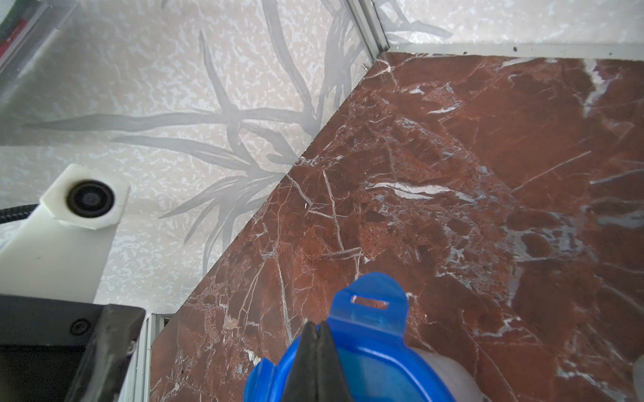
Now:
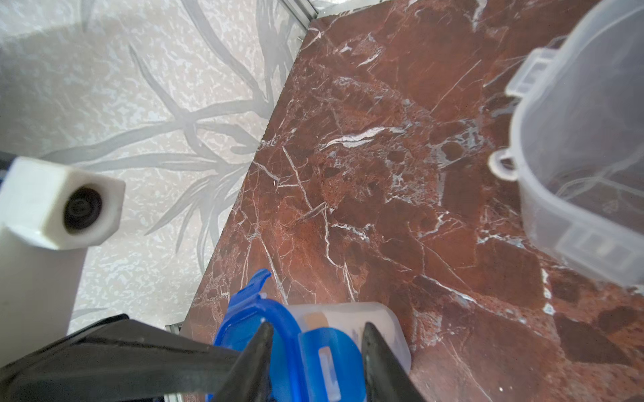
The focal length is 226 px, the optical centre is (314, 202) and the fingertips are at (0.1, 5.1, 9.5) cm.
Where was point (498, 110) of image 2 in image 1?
[609, 217]
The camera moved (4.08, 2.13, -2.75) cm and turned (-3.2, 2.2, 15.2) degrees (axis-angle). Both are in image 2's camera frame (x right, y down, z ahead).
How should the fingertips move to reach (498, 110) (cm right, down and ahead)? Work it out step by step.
Same point in image 1: (609, 217)
Lens distortion: small
Corrected for the turn = (609, 217) rotated by (3.2, -2.2, -15.2) degrees = (581, 131)
Shift in x = 581 - 498 = 83 px
Pixels from centre = 581 - 314 = 267 px
Depth = (focal length × move right - pixels from centre × move ahead) / shift = (226 × 4.08 - 267 × (-2.75)) / 83 = (922.08 - (-734.25)) / 83 = 1656.33 / 83 = 20.0 cm
Right of the camera ≈ 16.3 cm
Down from the camera ≈ -7.6 cm
From the fingertips = (right, down, depth) - fingertips = (16.3, -7.6, 20.0) - (0.1, 5.1, 9.5) = (16.2, -12.7, 10.5) cm
Between the fingers? no
